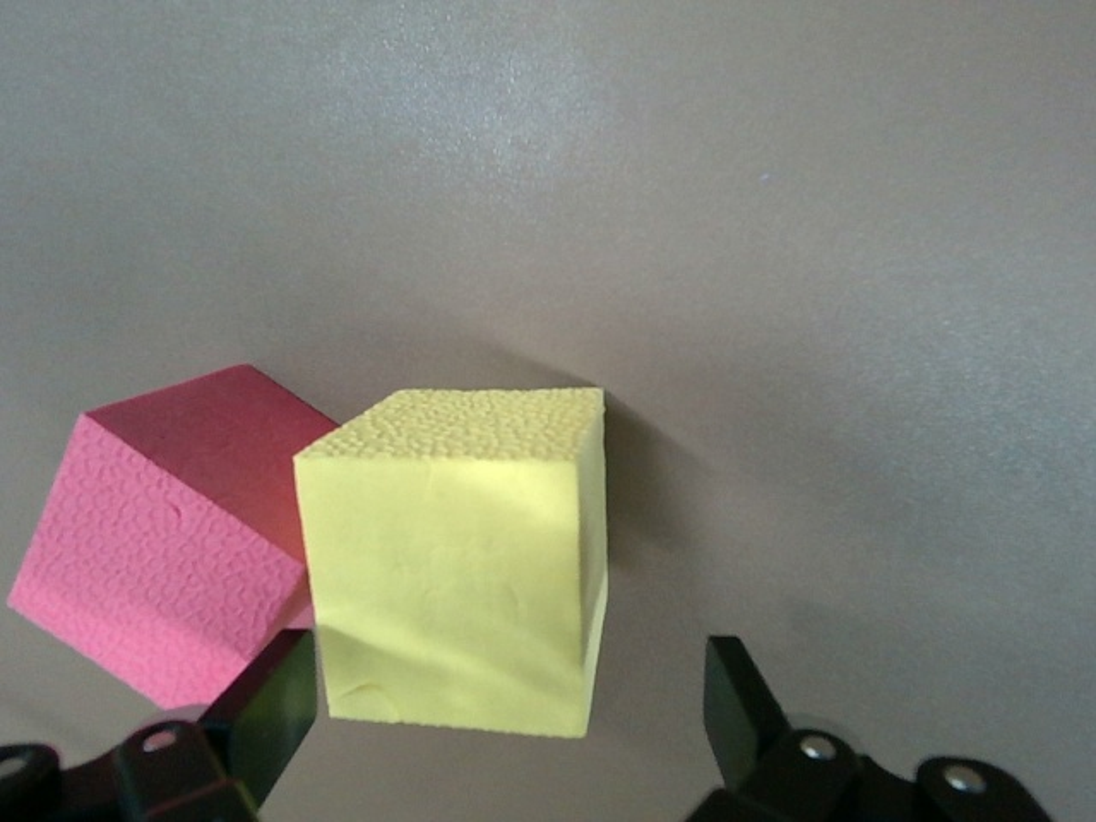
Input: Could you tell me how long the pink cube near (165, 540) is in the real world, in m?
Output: 0.087 meters
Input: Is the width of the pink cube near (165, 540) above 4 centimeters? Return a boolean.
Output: true
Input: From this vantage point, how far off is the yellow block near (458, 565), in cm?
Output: 13.5 centimeters
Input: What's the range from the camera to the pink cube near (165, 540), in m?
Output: 0.147 meters
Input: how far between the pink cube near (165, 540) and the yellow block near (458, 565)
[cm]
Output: 6.8 centimeters
